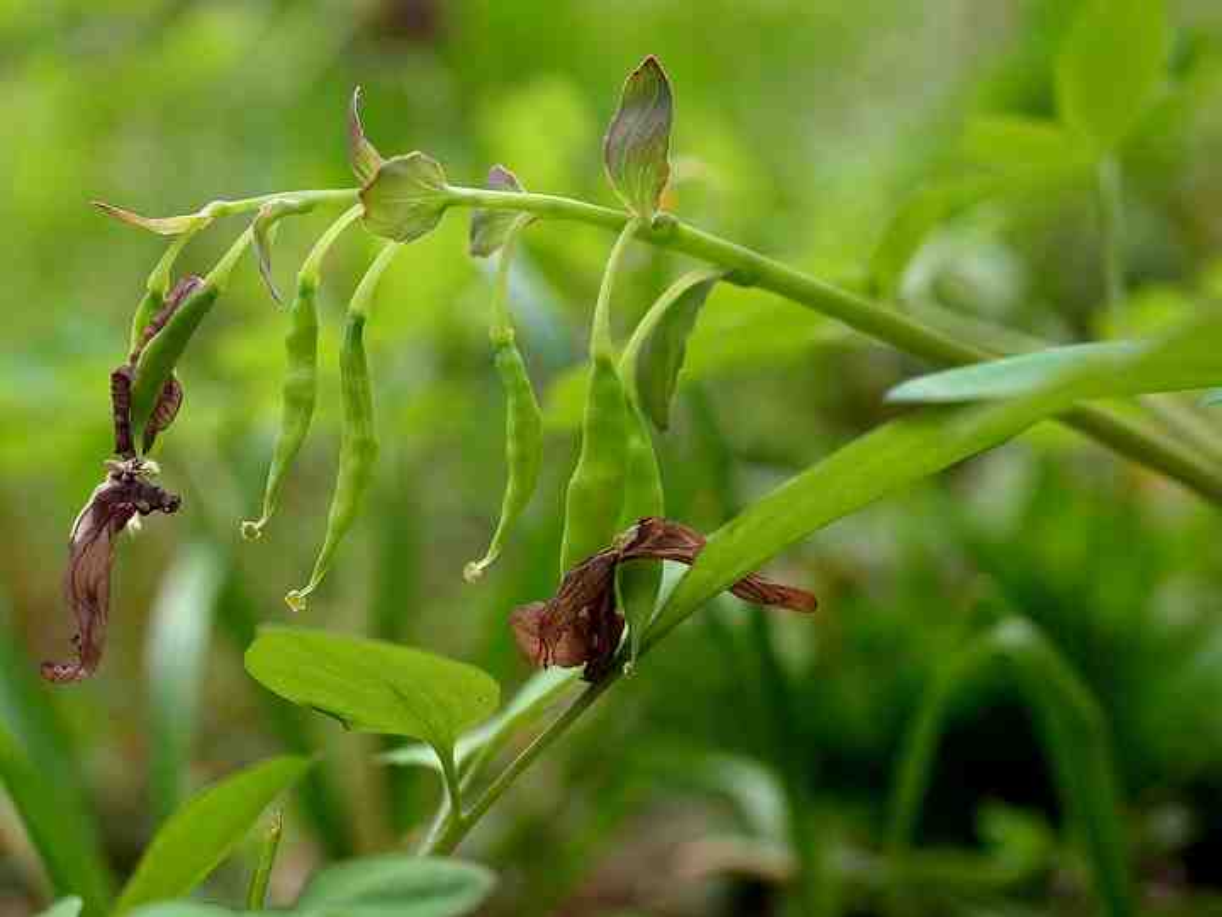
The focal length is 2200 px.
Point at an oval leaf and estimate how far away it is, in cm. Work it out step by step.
Position in the image: (372, 685)
Edges: (246, 654), (491, 712)
Apparent size = √((491 − 246)² + (712 − 654)²) = 252 px
Actual size ≈ 1.6 cm
Distance from the camera = focal length × actual size / apparent size = 2200 × 1.6 / 252 = 14.0 cm
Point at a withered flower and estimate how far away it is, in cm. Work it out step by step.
Position in the image: (594, 598)
Edges: (516, 632), (812, 595)
Apparent size = √((812 − 516)² + (632 − 595)²) = 298 px
Actual size ≈ 2.0 cm
Distance from the camera = focal length × actual size / apparent size = 2200 × 2.0 / 298 = 14.8 cm
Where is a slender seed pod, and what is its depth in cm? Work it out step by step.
Position in the image: (350, 430)
Edges: (299, 610), (384, 247)
Apparent size = √((384 − 299)² + (610 − 247)²) = 373 px
Actual size ≈ 2.5 cm
Distance from the camera = focal length × actual size / apparent size = 2200 × 2.5 / 373 = 14.7 cm
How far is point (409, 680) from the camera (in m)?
0.142
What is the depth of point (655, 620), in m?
0.152
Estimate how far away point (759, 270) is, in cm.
15.6
